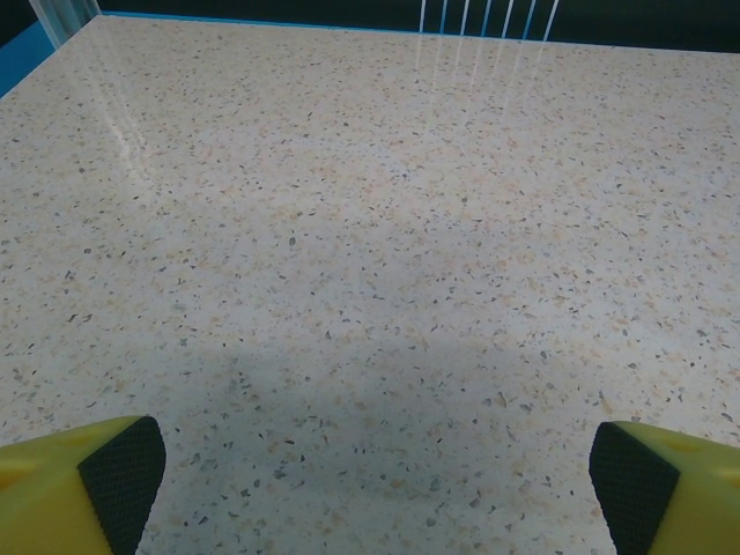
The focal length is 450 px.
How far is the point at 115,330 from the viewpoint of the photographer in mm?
192

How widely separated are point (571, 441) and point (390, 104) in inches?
9.32

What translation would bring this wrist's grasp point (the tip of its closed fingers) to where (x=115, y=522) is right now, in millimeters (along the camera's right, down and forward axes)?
(-46, 8, -16)

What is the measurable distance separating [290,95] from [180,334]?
0.644ft

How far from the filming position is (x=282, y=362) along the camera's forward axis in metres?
0.183

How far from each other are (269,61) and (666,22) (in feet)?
1.112

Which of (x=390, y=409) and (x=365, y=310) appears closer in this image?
(x=390, y=409)

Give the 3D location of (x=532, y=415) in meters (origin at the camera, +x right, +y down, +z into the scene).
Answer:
(0.062, 0.053, 0.171)

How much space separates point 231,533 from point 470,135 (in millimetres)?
248

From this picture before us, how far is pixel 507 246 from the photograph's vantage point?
0.226 meters

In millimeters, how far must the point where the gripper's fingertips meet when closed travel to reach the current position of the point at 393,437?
76

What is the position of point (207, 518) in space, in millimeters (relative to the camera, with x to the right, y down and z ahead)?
(-53, 80, 147)

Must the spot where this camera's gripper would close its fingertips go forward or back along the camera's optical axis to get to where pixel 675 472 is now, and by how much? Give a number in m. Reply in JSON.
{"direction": "back", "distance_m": 0.025}

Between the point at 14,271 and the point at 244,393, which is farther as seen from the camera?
the point at 14,271

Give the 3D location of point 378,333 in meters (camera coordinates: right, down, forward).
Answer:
(0.004, 0.024, 0.193)

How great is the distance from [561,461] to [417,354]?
0.065 m

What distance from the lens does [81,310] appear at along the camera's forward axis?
198 millimetres

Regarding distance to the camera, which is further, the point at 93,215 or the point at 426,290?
the point at 93,215

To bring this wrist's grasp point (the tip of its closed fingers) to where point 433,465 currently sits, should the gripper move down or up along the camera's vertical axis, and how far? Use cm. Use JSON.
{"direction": "down", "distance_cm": 3.2}

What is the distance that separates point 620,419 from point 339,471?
0.354 feet

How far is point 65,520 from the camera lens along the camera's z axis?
66mm

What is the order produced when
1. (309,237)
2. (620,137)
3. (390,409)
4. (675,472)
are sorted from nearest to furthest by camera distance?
1. (675,472)
2. (390,409)
3. (309,237)
4. (620,137)

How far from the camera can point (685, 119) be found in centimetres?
30.3

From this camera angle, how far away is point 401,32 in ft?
1.251

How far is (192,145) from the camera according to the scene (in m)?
0.276

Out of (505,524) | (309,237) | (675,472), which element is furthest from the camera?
(309,237)

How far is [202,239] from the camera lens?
0.739 feet
